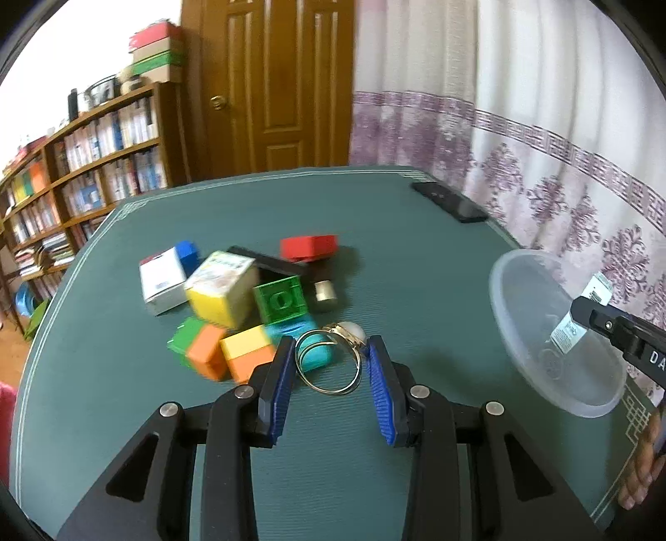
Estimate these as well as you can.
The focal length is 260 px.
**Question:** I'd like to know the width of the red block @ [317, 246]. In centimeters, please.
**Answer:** 2.4 cm

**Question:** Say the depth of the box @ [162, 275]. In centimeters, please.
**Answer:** 22.7 cm

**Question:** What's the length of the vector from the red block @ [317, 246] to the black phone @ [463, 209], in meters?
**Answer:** 0.315 m

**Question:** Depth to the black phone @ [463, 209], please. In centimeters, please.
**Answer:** 40.6 cm

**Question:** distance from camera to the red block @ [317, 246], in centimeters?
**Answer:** 24.5 cm

